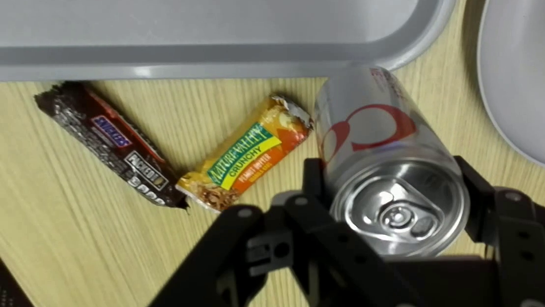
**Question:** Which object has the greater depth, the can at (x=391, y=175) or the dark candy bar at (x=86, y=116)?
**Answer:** The dark candy bar

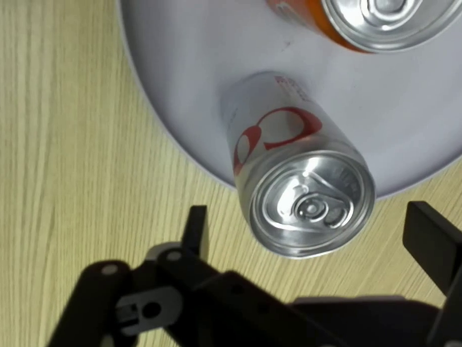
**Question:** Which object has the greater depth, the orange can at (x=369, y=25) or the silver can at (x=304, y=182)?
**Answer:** The silver can

